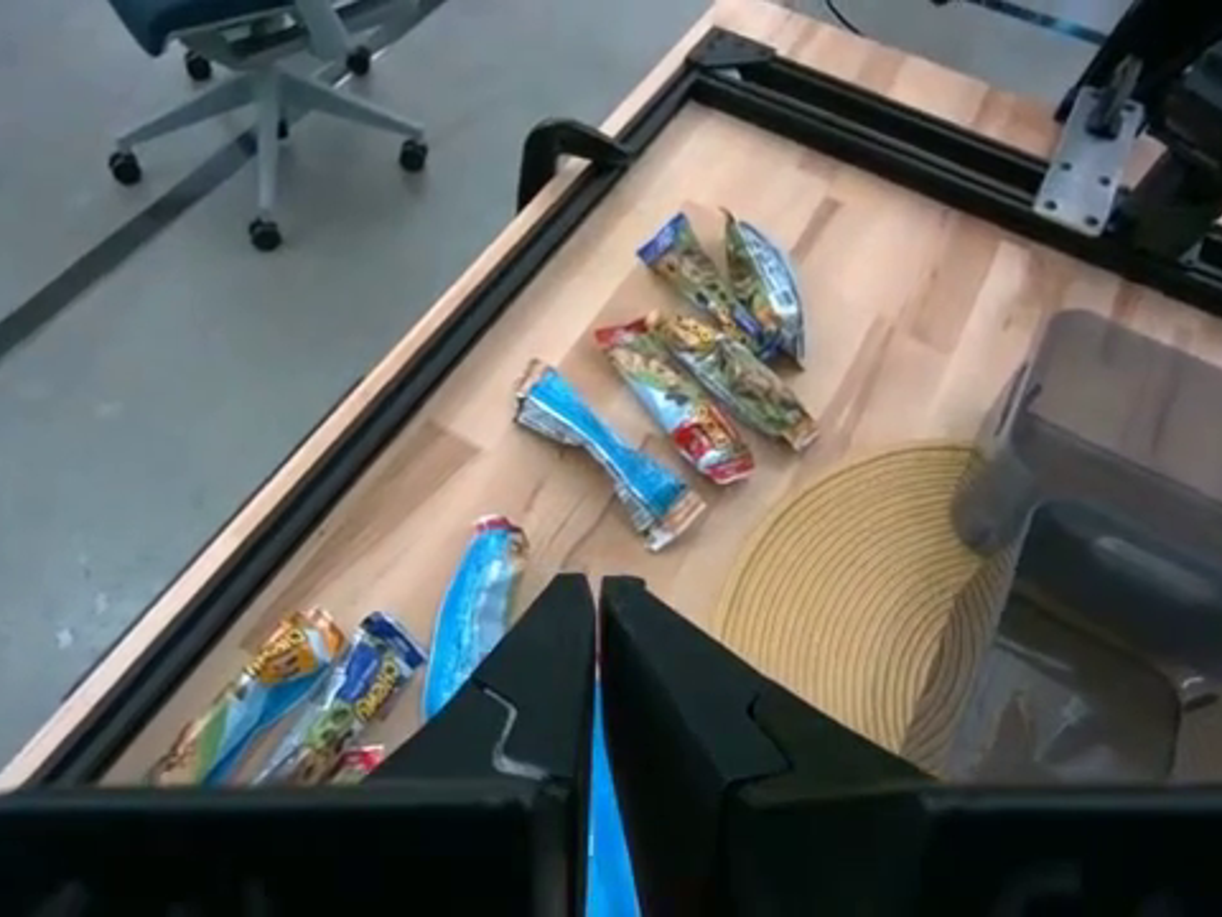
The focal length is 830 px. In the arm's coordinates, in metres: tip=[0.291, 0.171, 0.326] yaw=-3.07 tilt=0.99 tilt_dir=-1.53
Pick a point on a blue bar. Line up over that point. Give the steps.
Blue bar: pixel (467, 607)
Going straight down, the gripper lands: below the picture
Offset right in the picture ≈ -0.026 m
Offset up in the picture ≈ 0.144 m
Picture right, in the arm's axes = (cos(yaw), sin(yaw)) = (cos(-3.07), sin(-3.07)) = (-0.997, -0.072)
Picture up, in the arm's axes = (-sin(yaw), cos(yaw)) = (0.072, -0.997)
Move = offset right × picture right + offset up × picture up = -0.026 × (-0.997, -0.072) + 0.144 × (0.072, -0.997) = (0.036, -0.142) m
Target = tip + move = (0.291, 0.171) + (0.036, -0.142) = (0.327, 0.029) m
Length of the move = √(0.036² + (-0.142)²) = 0.146 m
Lined up to begin with (within 0.02 m)? 0.146 ≥ 0.02, so no
